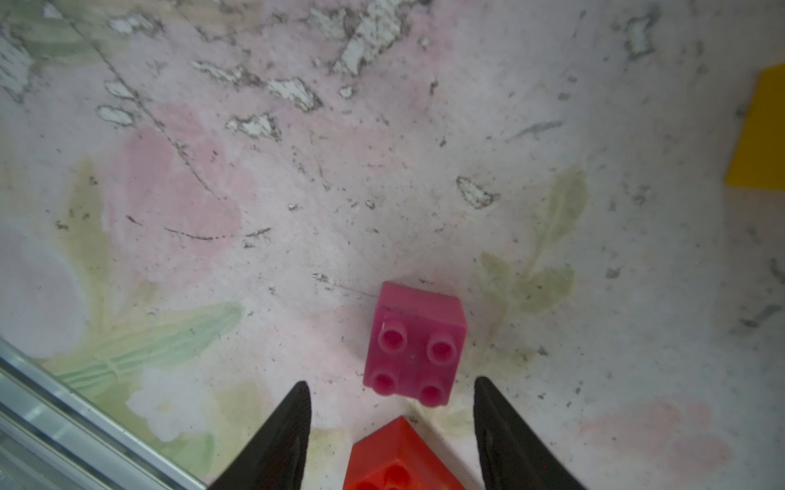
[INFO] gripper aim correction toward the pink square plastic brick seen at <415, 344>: 8 mm right / 17 mm up
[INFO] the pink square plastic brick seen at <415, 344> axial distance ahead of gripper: 6 mm
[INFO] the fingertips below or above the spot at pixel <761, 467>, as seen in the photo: above
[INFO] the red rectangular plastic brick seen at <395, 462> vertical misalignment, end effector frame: 35 mm down
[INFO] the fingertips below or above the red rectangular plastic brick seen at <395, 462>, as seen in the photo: above
